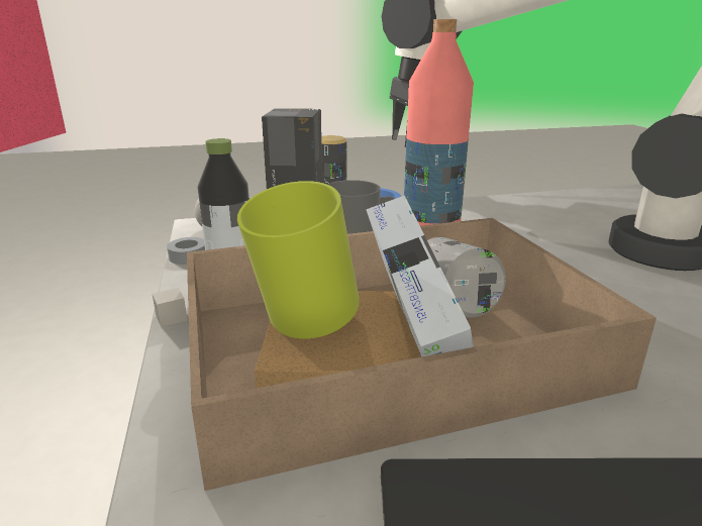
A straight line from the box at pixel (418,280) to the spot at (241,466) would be 0.20m long.
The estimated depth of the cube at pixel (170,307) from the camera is 0.56m.
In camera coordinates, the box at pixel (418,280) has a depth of 0.42m.
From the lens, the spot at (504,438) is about 0.41m away.
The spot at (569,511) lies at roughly 0.34m from the camera.
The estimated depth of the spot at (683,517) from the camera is 0.33m.
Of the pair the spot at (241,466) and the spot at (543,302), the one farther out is the spot at (543,302).
